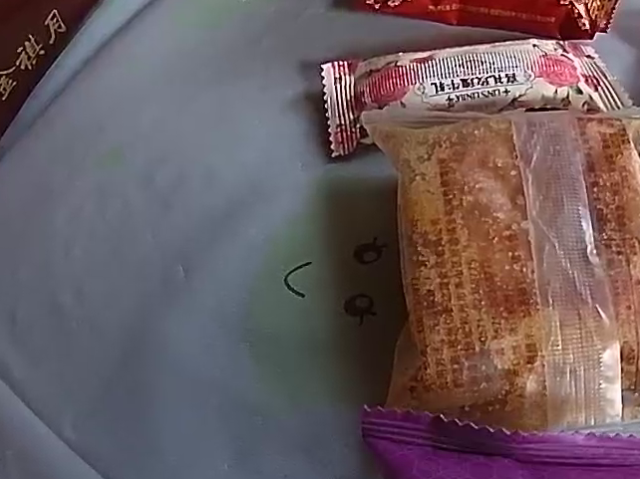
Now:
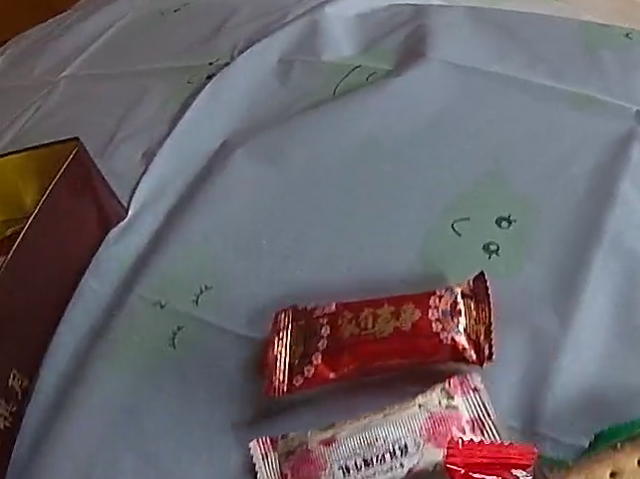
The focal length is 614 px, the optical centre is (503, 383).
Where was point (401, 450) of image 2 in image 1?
[508, 78]
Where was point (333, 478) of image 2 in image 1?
[422, 93]
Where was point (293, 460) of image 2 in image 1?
[375, 78]
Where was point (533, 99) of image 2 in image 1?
out of view
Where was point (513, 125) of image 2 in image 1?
out of view
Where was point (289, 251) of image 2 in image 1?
out of view
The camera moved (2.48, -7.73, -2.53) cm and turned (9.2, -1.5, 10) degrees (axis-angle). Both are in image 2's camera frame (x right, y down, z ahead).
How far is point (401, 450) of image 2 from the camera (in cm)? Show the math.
Match in image 1: (508, 78)
Lens distortion: too large to triangulate
Depth ~ 18.7 cm
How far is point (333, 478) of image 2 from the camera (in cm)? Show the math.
Match in image 1: (422, 93)
Lens distortion: too large to triangulate
Depth ~ 18.5 cm
